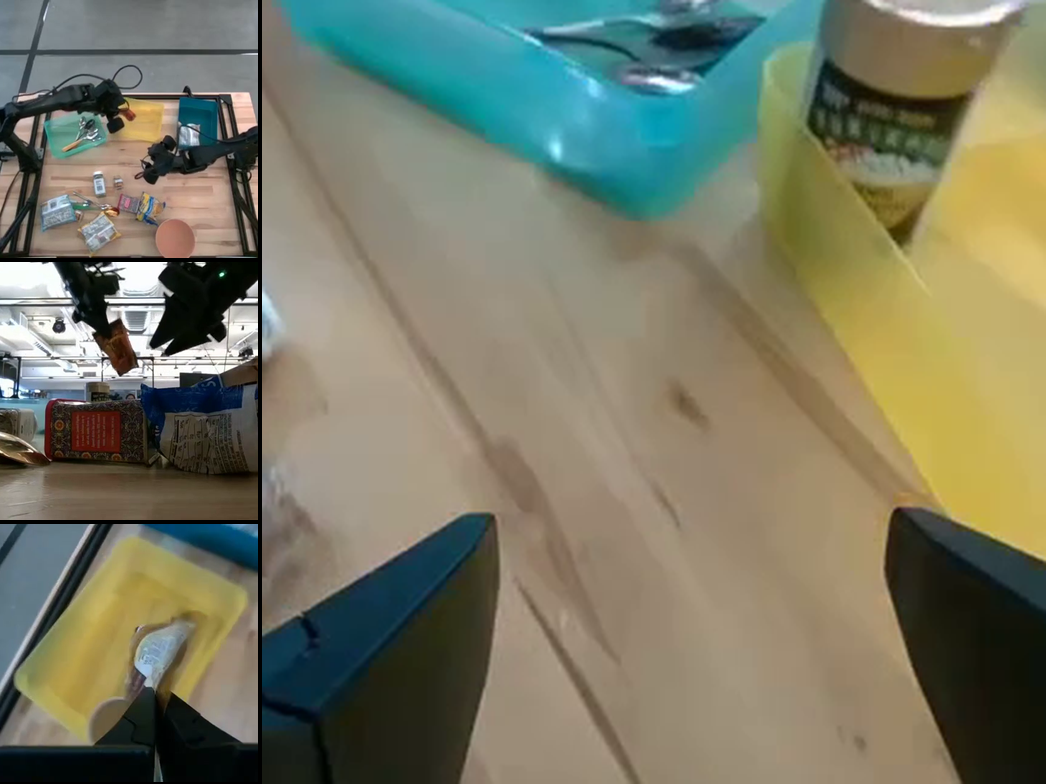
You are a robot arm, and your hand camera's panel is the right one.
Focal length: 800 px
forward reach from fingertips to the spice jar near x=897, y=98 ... 17cm
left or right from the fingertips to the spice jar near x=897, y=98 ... Right
